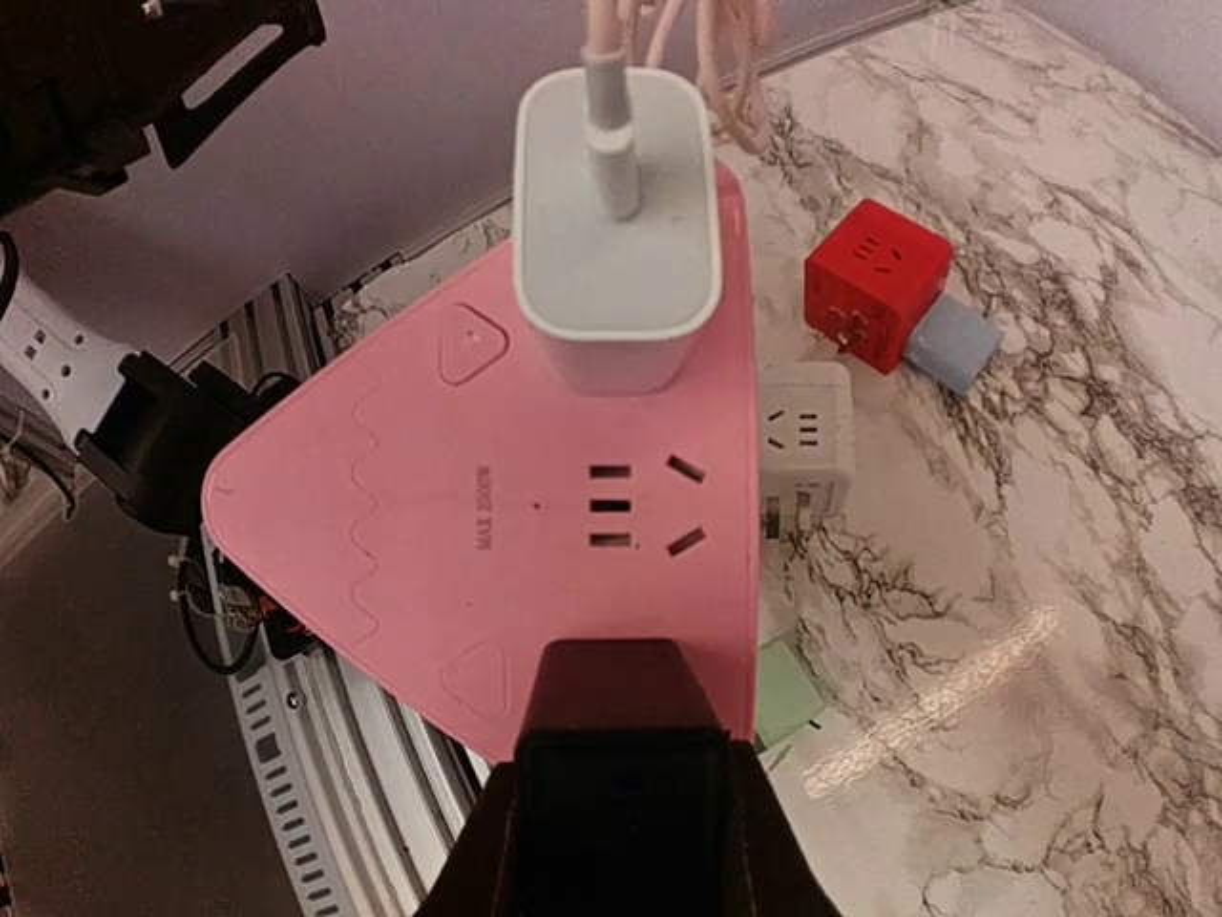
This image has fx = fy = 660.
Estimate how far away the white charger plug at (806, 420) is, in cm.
30.6
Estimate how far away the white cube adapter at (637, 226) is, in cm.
8.7
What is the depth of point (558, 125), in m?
0.084
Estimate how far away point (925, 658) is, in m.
0.275
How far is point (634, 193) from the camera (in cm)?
7.7
